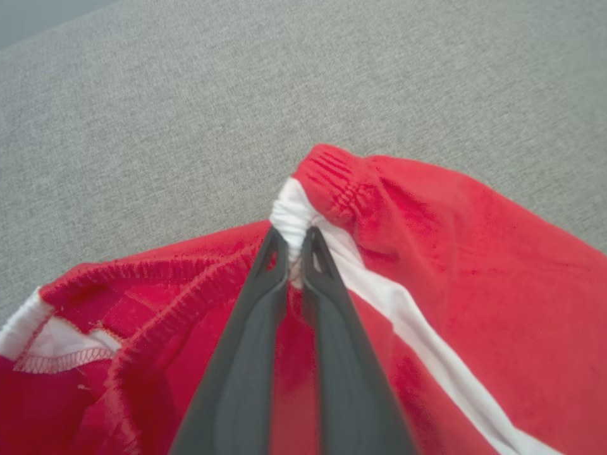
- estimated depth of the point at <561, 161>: 18.0 centimetres
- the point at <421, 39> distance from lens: 19.9 centimetres
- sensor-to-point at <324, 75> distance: 18.9 centimetres
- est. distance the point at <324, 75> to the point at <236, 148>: 7.3 centimetres
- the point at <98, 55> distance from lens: 19.5 centimetres
